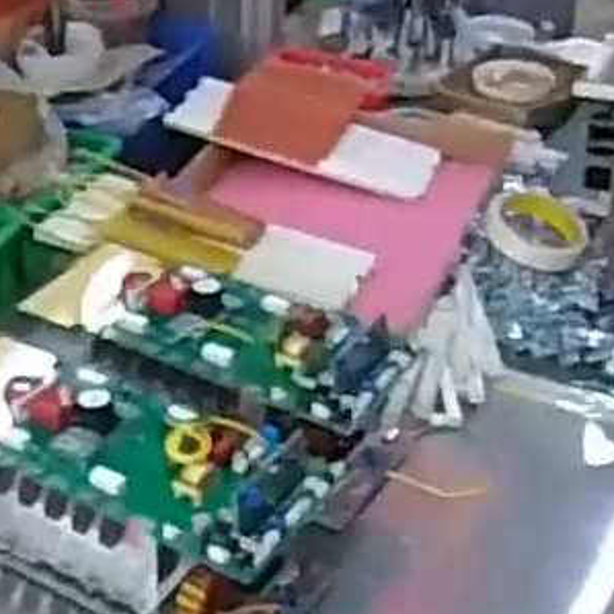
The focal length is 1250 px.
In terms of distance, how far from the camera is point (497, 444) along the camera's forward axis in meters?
1.068

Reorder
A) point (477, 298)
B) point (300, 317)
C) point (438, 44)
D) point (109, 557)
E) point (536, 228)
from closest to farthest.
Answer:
point (109, 557) < point (300, 317) < point (477, 298) < point (536, 228) < point (438, 44)

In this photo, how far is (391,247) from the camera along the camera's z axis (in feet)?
4.349

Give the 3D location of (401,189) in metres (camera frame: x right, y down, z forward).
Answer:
(0.101, -0.126, 1.352)

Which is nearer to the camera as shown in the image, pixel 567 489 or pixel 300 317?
pixel 300 317

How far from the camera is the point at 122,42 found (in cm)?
149.8

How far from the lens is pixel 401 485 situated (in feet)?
3.189

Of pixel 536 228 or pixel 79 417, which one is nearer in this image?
pixel 79 417

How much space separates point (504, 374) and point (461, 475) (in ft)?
0.312

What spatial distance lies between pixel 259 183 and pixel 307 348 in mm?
505

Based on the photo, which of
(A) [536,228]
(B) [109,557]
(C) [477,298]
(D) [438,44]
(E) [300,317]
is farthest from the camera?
(D) [438,44]

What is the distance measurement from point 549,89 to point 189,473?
97.2 centimetres

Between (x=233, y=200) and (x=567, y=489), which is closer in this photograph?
(x=567, y=489)

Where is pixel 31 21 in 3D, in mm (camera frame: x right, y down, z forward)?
(-330, -341, 1490)

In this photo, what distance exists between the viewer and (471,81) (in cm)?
161.8

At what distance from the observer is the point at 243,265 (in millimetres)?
1170

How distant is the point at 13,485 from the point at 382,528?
28.7 cm

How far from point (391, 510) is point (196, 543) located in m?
0.246

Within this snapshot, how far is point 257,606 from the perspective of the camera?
83.9 cm

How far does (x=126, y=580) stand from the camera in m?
0.825

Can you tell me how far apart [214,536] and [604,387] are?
468mm

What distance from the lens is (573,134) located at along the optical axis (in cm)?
151.1

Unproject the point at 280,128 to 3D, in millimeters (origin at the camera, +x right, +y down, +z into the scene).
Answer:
(-30, -199, 1395)
